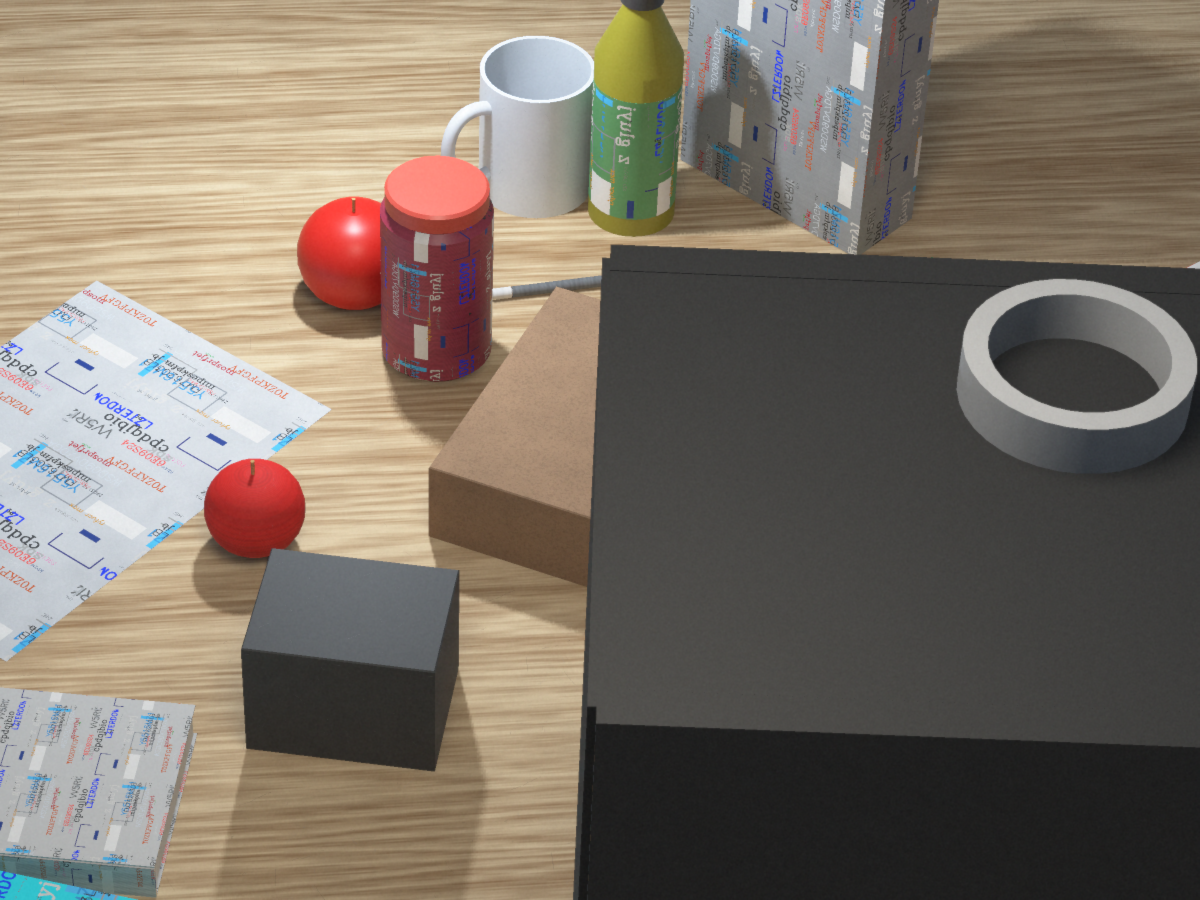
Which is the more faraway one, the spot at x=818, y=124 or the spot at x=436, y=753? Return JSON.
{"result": "spot at x=818, y=124"}
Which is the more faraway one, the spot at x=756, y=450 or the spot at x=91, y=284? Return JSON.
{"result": "spot at x=91, y=284"}
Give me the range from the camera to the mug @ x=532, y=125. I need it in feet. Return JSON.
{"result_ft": 7.3}
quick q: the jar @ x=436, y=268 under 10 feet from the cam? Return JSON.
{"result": true}
